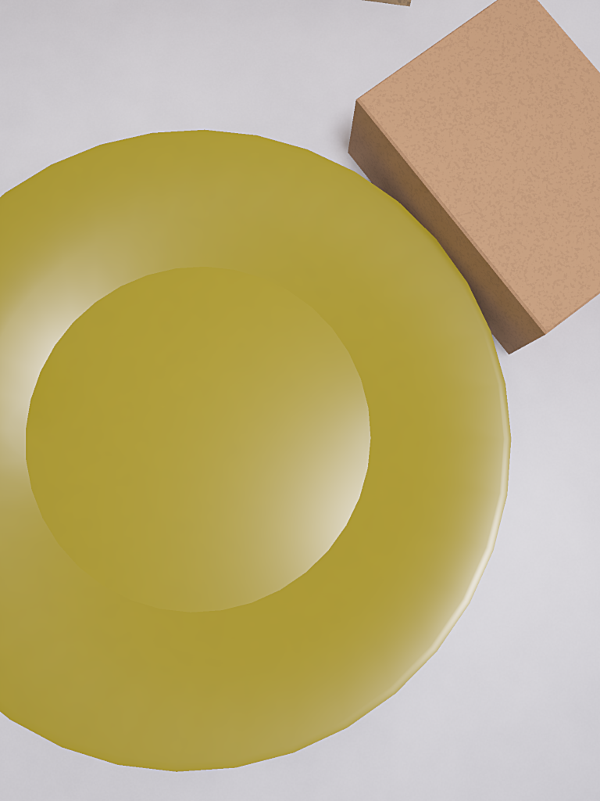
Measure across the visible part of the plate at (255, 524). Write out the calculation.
True size ≈ 23.3 cm
Opposite edges: (255, 135), (255, 762)
Size in the image = 762 − 135 = 627 px
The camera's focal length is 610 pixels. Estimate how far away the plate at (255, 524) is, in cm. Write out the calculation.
Distance from the camera = focal length × true size / size in the image = 610 × 23.3 / 627 = 22.7 cm
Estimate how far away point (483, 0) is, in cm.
26.7
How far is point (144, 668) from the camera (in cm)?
22.5
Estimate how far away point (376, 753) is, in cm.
23.2
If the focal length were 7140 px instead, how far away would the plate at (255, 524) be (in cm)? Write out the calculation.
Distance from the camera = focal length × true size / size in the image = 7140 × 23.3 / 627 = 265.3 cm
